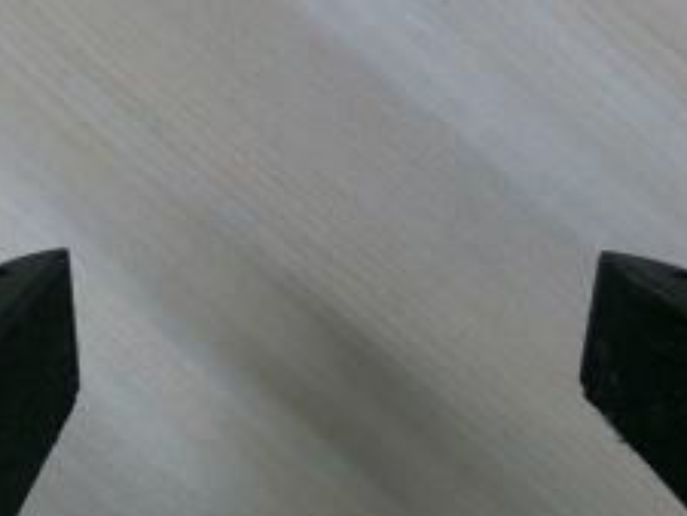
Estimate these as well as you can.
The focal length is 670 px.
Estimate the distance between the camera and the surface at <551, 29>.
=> roughly 16.0 centimeters
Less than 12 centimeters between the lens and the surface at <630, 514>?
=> no
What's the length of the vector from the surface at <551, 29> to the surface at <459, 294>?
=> roughly 6.6 centimeters
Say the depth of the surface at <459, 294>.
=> roughly 15.5 centimeters
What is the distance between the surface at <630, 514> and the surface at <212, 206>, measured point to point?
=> roughly 11.7 centimeters
